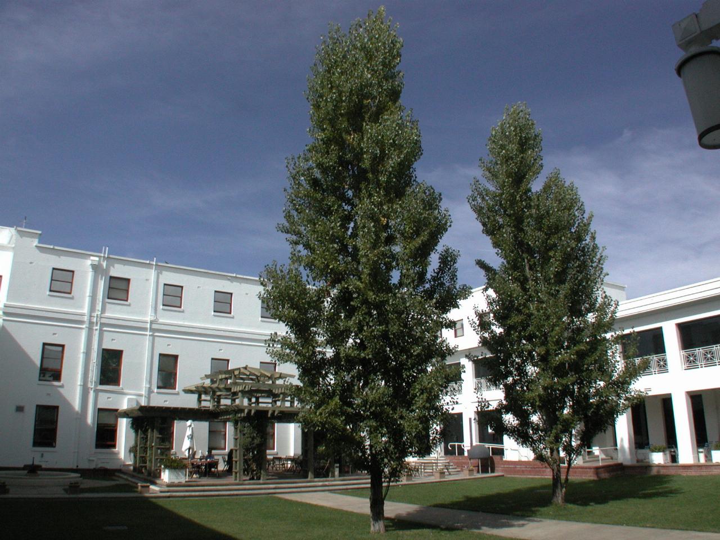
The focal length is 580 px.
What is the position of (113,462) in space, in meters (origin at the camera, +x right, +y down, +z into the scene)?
(-10.90, 8.51, 25.75)

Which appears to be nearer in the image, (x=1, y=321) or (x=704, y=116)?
(x=704, y=116)

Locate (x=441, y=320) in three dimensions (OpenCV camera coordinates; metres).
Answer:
(1.90, 1.18, 13.64)

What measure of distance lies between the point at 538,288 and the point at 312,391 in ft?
24.9

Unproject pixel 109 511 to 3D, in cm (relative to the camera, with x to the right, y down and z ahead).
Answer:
(-652, 627, 1516)

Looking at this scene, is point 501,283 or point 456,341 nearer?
point 501,283

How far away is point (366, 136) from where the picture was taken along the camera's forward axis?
13867 millimetres

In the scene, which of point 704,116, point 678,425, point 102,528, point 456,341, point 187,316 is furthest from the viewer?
point 456,341

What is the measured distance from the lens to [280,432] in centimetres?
3045

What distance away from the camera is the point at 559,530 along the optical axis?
40.5ft

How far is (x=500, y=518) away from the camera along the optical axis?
47.3ft

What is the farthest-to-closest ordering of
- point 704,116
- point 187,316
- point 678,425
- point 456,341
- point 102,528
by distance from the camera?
point 456,341 → point 187,316 → point 678,425 → point 102,528 → point 704,116

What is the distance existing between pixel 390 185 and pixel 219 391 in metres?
13.2

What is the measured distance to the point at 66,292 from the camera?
26.4 metres

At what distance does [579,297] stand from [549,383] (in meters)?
2.98

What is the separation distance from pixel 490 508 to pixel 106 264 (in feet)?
67.4

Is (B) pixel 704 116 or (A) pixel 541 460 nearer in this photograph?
(B) pixel 704 116

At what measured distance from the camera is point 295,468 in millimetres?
25672

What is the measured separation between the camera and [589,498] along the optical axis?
1714 cm

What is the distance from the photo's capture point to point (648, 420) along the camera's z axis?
26.2 meters

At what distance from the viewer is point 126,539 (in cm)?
1120

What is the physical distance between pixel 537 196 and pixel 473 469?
14.6 meters

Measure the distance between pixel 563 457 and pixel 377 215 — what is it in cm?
886
